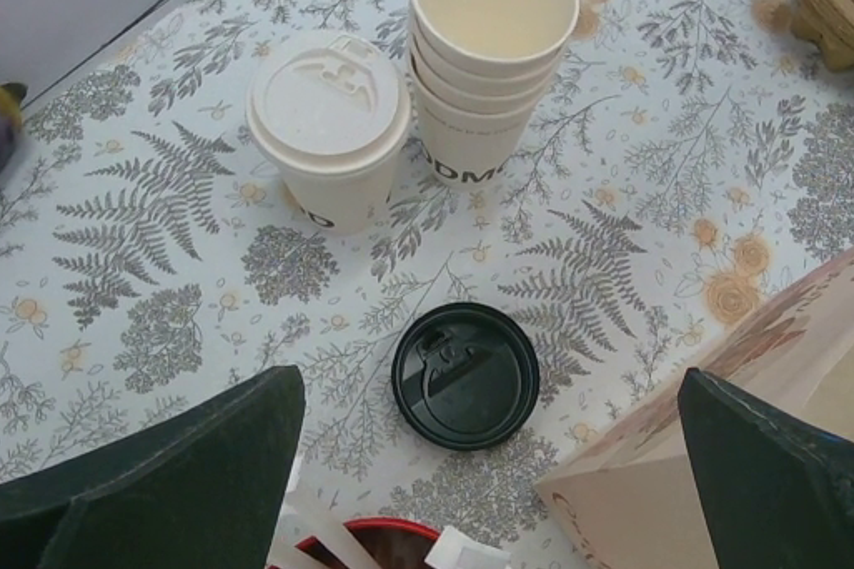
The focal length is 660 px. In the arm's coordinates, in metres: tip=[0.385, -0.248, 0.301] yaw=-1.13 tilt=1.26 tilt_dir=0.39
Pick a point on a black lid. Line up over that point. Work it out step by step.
Black lid: pixel (465, 361)
Spot straight below the gripper: (432, 497)
Error right in the image ~ 0.016 m
Error up in the image ~ 0.082 m
Image right, in the arm's axes = (cos(yaw), sin(yaw)) = (cos(-1.13), sin(-1.13)) = (0.427, -0.904)
Image up, in the arm's axes = (-sin(yaw), cos(yaw)) = (0.904, 0.427)
Move = error right * image right + error up * image up = 0.016 * (0.427, -0.904) + 0.082 * (0.904, 0.427) = (0.081, 0.021) m
Goal = tip + move = (0.385, -0.248) + (0.081, 0.021) = (0.466, -0.227) m
Length of the move = sqrt(0.081**2 + 0.021**2) = 0.084 m
Lined up already (within 0.02 m)? 0.084 >= 0.02, so no
